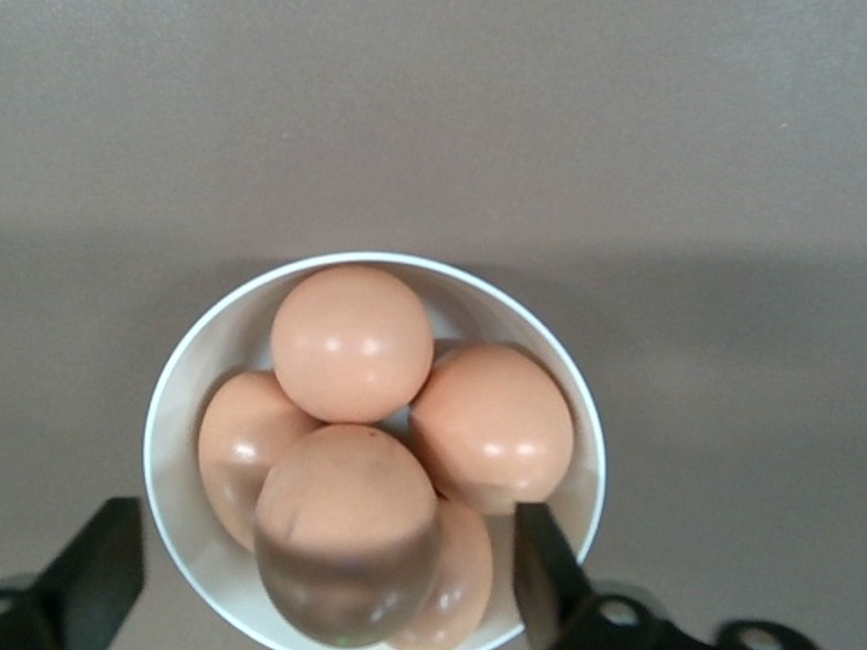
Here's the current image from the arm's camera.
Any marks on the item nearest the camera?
It has a small dark speck near its upper edge and a faint darker smudge on its left side.

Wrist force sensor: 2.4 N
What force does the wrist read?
The wrist force sensor reads 2.4 N.

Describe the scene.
A round white bowl holding five brown eggs sits on a plain grey surface. Two black gripper fingers reach in from the bottom of the view, and soft shadows fall across the surface.

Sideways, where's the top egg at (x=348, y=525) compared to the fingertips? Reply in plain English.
Estimate: 0.4 cm to the right.

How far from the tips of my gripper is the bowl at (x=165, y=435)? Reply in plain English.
approx 5.3 cm

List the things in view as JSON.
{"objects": ["egg", "egg", "egg", "egg", "egg", "white bowl", "black gripper fingers", "grey surface"]}

